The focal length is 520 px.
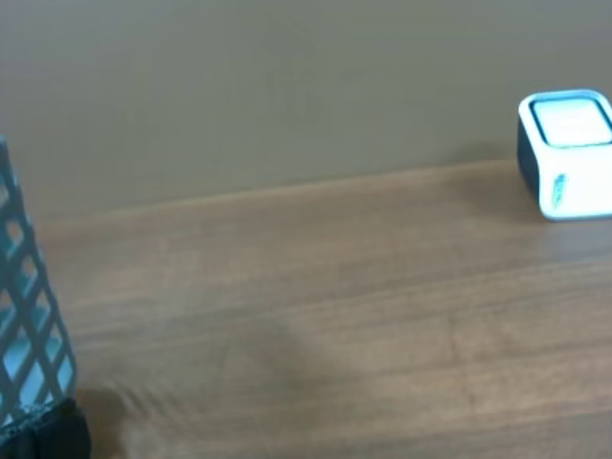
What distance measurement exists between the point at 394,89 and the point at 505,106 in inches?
5.22

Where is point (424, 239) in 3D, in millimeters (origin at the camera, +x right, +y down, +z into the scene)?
(111, 10, 474)

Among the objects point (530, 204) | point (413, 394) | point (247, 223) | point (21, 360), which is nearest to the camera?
point (21, 360)

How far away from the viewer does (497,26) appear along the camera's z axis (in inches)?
21.21

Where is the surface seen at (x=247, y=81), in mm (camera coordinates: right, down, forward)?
(-62, -161, 572)

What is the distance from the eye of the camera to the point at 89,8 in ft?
1.768

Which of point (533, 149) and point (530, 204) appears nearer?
point (533, 149)

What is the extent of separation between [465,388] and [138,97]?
1.510 ft

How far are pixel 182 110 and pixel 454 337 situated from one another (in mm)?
396

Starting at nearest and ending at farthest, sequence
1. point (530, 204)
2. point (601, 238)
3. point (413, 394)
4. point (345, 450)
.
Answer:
1. point (345, 450)
2. point (413, 394)
3. point (601, 238)
4. point (530, 204)

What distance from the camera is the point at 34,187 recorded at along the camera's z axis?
63.4cm

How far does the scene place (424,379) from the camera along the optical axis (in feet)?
1.063

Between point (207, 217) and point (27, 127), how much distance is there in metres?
0.223

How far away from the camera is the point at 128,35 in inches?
21.70

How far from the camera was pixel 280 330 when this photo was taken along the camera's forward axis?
39.0 centimetres

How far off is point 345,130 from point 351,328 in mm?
288

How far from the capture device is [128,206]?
0.642 meters

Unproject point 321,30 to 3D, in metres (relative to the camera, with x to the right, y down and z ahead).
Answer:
(0.018, -0.208, 0.545)

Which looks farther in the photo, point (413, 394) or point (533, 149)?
point (533, 149)

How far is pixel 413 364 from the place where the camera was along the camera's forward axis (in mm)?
336

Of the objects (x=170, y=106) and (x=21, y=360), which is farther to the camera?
(x=170, y=106)

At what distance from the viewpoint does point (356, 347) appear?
360 millimetres

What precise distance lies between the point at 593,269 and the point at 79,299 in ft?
1.442
